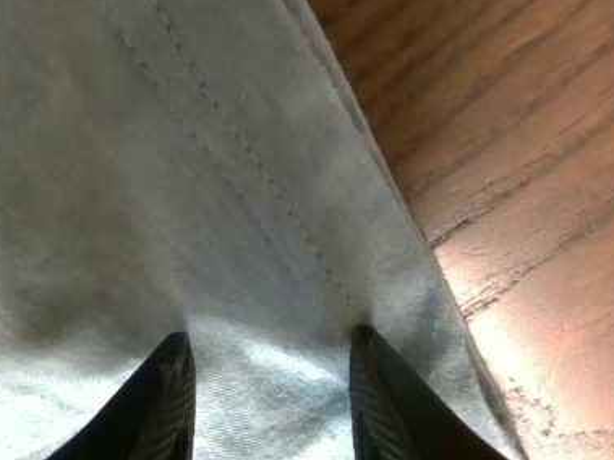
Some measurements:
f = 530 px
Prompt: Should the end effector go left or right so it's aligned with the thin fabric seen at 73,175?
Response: Left

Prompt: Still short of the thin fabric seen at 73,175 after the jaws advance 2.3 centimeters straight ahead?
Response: No

